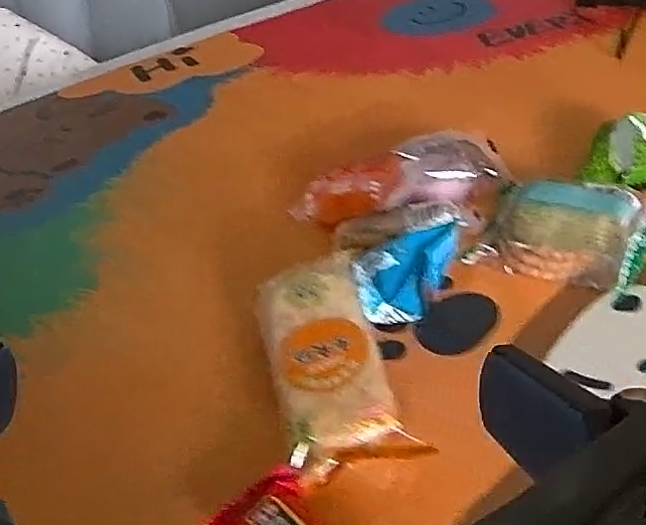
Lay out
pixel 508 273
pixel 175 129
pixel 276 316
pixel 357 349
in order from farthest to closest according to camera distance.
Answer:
pixel 175 129, pixel 508 273, pixel 276 316, pixel 357 349

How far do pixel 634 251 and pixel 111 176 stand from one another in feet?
0.987

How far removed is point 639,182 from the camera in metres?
0.322

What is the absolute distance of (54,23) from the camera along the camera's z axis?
107.8 cm

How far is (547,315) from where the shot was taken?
291 millimetres

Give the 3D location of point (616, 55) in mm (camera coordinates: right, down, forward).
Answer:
(195, -130, 457)

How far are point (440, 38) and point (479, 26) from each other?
36 mm

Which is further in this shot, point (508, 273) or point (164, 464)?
point (508, 273)

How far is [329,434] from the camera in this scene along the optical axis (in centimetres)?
23.7

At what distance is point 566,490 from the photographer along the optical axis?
0.073 meters

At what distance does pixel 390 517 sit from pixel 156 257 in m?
0.191

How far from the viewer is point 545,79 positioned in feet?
1.465

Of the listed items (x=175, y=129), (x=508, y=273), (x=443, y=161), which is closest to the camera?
(x=508, y=273)

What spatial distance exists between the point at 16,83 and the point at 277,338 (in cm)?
90.7

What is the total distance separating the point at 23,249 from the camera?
39.1 centimetres

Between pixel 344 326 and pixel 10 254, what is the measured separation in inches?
8.79

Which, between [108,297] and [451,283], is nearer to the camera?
[451,283]

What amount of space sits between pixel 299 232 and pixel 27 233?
16.1 centimetres

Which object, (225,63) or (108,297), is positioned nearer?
(108,297)

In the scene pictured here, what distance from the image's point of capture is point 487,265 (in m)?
0.320

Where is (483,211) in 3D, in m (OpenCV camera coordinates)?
(0.074, -0.022, 0.340)

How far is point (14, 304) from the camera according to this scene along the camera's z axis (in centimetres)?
35.3

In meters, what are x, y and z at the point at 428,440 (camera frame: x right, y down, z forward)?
(0.037, 0.061, 0.254)
